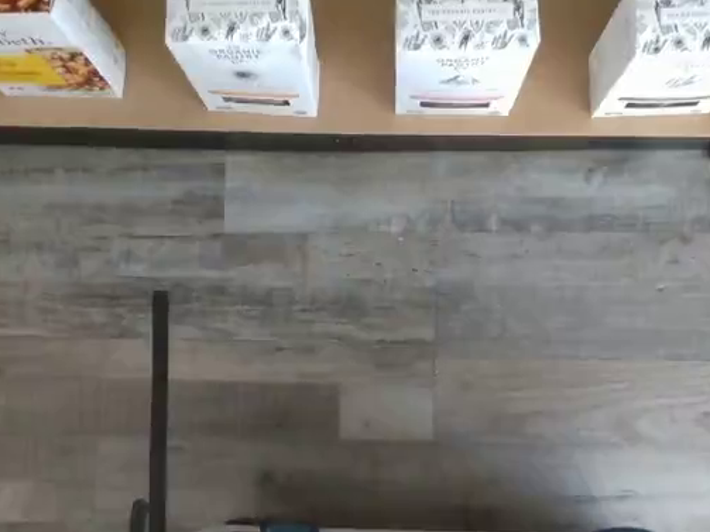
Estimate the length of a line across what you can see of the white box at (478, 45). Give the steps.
Real span ~ 12.1 cm
Opposite edges: (395, 45), (538, 45)
Apparent span = 538 - 395 = 143 px
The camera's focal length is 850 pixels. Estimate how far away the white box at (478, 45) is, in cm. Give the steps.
Distance = focal length * real span / apparent span = 850 * 12.1 / 143 = 71.9 cm
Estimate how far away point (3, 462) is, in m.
0.982
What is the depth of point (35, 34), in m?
0.774
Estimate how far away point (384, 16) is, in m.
0.921
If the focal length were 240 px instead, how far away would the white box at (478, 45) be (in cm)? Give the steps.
Distance = focal length * real span / apparent span = 240 * 12.1 / 143 = 20.3 cm
